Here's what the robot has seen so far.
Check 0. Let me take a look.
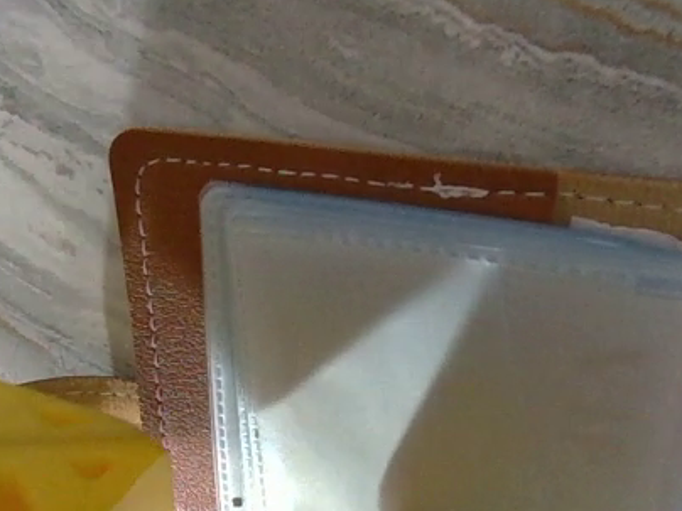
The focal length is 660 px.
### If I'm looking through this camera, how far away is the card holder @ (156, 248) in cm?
roughly 9.3 centimetres

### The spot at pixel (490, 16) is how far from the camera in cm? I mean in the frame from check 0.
roughly 7.2 centimetres

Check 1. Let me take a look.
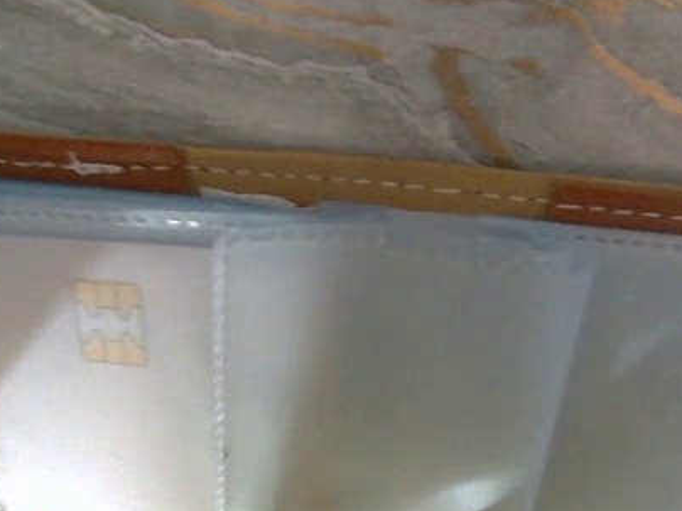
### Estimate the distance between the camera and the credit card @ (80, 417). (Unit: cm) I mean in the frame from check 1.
roughly 9.6 centimetres

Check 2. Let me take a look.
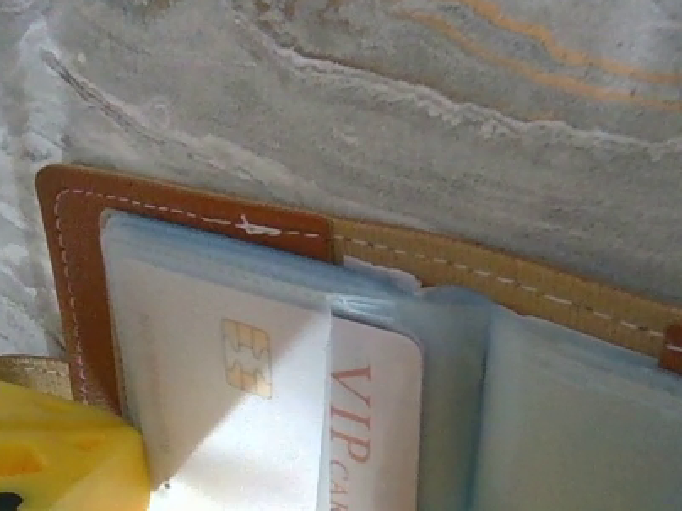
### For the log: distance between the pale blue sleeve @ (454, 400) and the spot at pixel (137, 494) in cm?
roughly 6.5 centimetres

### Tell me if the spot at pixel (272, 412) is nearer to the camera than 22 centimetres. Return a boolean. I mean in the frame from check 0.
true

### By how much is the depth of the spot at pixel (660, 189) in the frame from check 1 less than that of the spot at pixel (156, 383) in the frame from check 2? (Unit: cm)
3.2 centimetres

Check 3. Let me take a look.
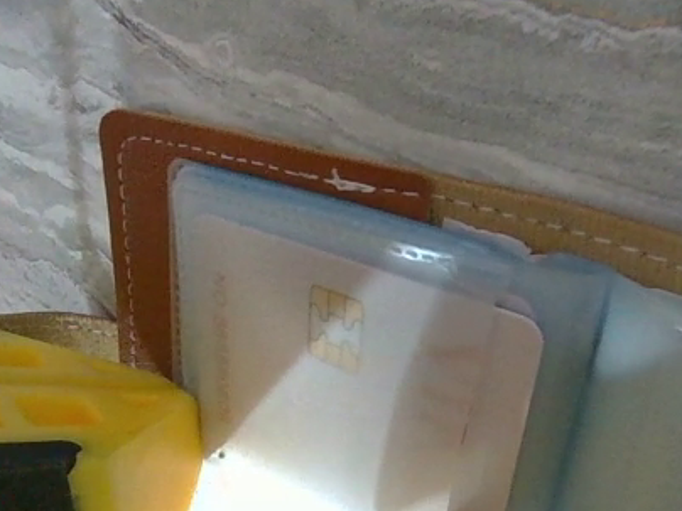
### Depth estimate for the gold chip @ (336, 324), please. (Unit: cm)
roughly 8.9 centimetres

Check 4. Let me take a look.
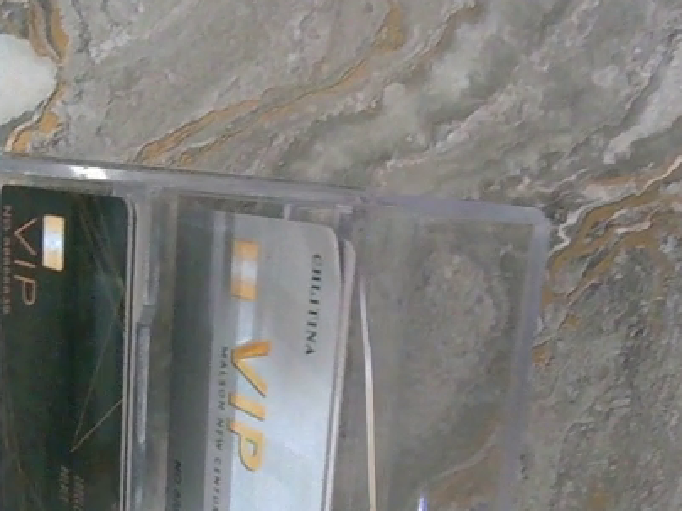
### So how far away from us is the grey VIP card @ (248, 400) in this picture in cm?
roughly 12.1 centimetres

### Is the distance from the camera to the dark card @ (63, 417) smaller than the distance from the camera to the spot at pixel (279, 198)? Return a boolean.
true

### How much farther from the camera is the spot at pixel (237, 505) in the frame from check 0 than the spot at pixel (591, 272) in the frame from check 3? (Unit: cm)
2.7 centimetres

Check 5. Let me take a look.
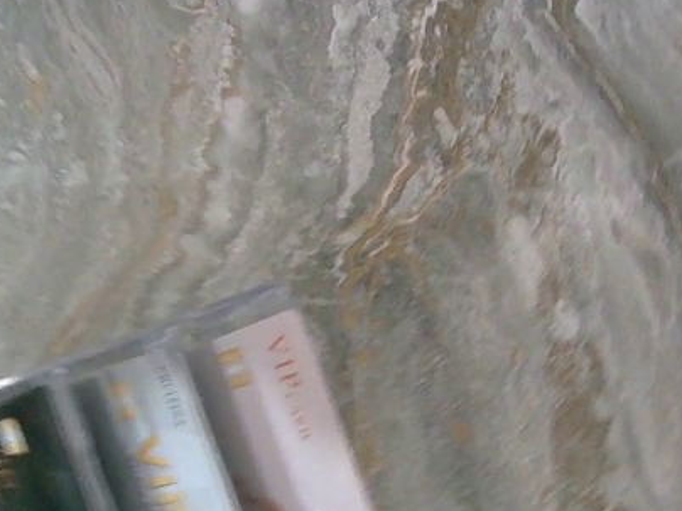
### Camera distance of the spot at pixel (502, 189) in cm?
roughly 27.4 centimetres

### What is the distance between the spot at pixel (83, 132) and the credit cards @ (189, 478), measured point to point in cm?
roughly 13.5 centimetres

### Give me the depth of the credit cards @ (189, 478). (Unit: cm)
roughly 18.7 centimetres

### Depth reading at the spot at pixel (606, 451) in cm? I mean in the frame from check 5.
roughly 26.2 centimetres

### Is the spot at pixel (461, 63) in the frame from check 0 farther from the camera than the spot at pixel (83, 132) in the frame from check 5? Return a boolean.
false

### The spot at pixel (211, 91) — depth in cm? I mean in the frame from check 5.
roughly 26.0 centimetres

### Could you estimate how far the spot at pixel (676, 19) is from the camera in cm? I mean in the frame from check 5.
roughly 30.2 centimetres

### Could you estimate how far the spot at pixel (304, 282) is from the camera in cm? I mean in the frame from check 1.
roughly 8.4 centimetres

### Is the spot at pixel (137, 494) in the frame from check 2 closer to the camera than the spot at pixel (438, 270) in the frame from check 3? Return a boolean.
false

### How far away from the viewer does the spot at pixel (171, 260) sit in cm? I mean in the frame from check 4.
roughly 13.3 centimetres

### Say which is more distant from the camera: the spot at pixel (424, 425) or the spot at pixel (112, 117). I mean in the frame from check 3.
the spot at pixel (112, 117)

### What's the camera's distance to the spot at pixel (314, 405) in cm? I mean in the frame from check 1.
roughly 8.9 centimetres

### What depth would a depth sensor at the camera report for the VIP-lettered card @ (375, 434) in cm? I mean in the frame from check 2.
roughly 8.6 centimetres

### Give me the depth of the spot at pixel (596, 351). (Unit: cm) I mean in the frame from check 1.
roughly 8.5 centimetres

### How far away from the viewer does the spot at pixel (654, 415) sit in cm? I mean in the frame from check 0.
roughly 7.0 centimetres

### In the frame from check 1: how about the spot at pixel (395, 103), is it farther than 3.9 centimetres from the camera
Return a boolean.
true

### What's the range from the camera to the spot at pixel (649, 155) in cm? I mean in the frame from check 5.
roughly 28.8 centimetres

